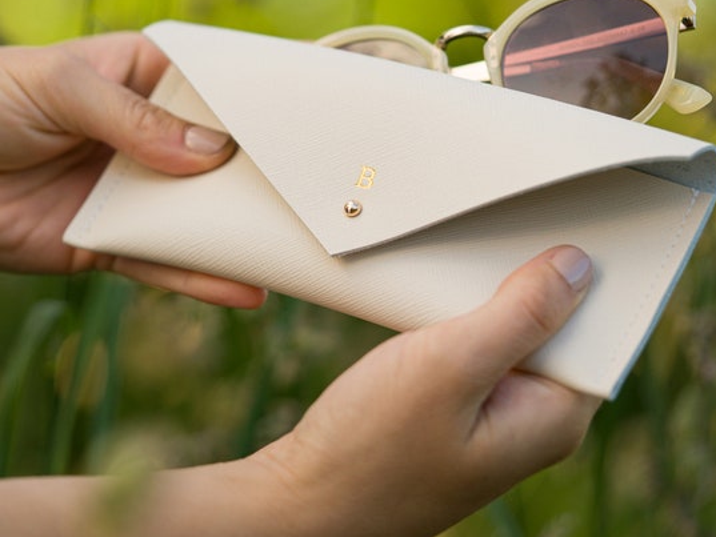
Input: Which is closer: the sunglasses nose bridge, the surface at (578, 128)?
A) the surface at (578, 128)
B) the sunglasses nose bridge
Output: A
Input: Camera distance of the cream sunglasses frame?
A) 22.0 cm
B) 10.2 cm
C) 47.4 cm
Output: C
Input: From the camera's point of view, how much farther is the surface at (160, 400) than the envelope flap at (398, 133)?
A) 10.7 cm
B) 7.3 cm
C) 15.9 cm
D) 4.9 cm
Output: C
